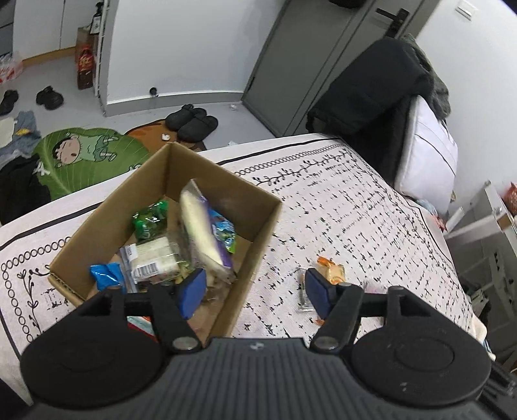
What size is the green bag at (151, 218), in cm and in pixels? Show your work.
Actual size ≈ 3.6 cm
Edges: (148, 206), (156, 238)
Apparent size = √((156 − 148)² + (238 − 206)²) = 33 px
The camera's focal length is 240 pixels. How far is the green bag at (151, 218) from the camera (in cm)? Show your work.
Depth = focal length × actual size ÷ apparent size = 240 × 3.6 ÷ 33 = 26.2 cm
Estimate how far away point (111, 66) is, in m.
0.809
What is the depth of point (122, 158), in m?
0.874
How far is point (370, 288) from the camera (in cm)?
34.4
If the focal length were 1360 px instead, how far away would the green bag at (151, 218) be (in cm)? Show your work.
Depth = focal length × actual size ÷ apparent size = 1360 × 3.6 ÷ 33 = 148.4 cm
